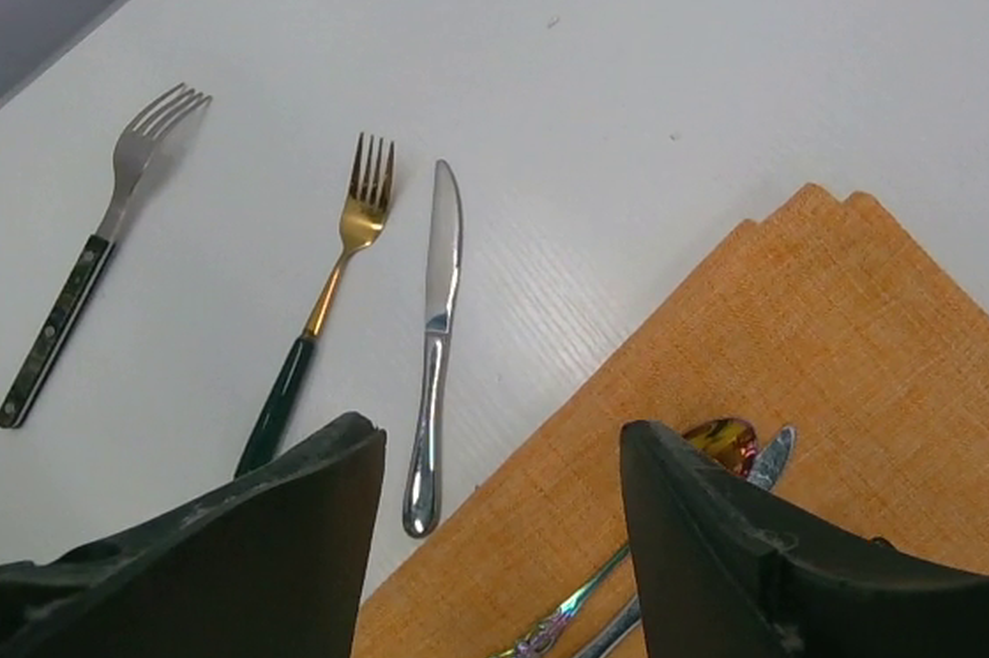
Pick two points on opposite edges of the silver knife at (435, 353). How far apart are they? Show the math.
Actual span ≈ 18.2 cm
Edge pixels: (418, 537), (453, 174)
Span in the image = √((453 − 418)² + (537 − 174)²) = 365 px
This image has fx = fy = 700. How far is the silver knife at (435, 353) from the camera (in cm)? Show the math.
Distance = focal length × actual span / span in the image = 700 × 18.2 / 365 = 34.9 cm
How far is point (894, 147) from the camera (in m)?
0.325
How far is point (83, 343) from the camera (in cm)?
37.8
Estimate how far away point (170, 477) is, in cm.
35.5
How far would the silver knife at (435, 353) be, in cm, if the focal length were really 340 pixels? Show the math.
Distance = focal length × actual span / span in the image = 340 × 18.2 / 365 = 17.0 cm
